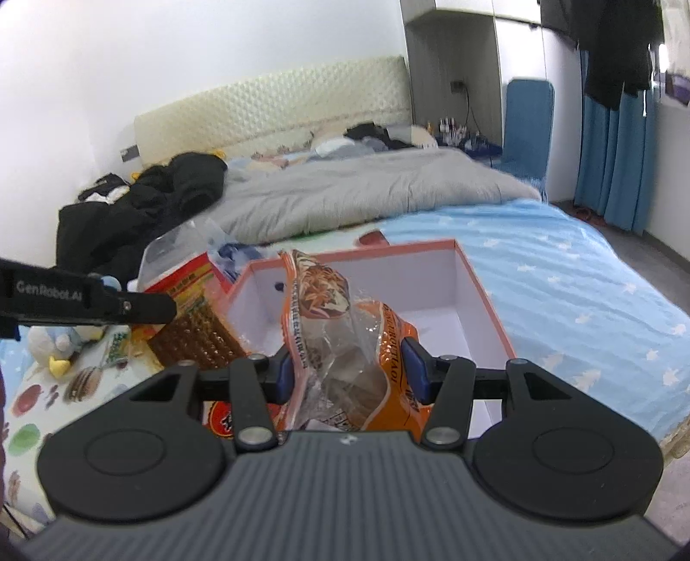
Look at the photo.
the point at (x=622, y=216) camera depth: 1476 millimetres
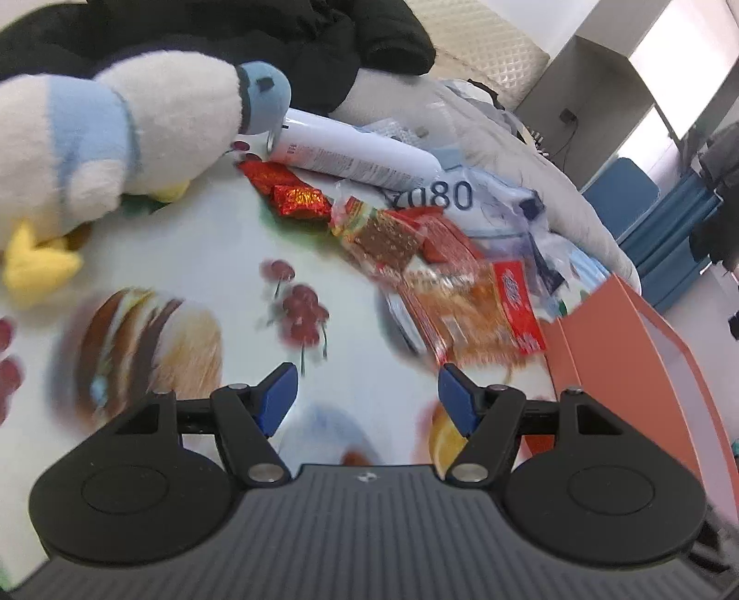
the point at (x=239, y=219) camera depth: 250 millimetres
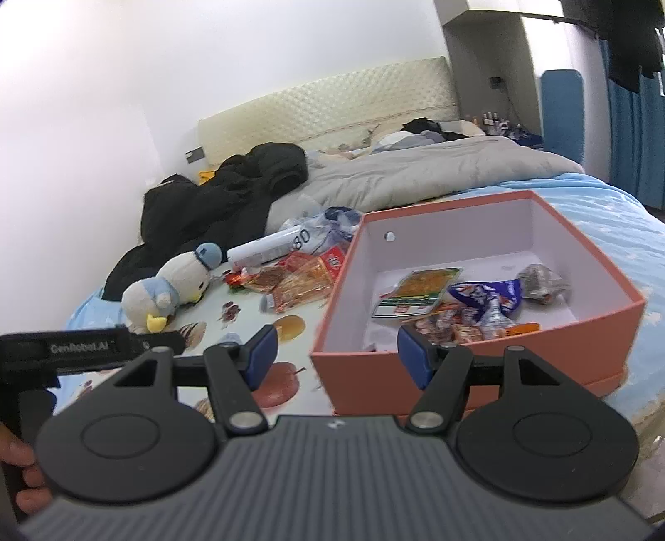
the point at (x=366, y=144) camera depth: 1888 millimetres
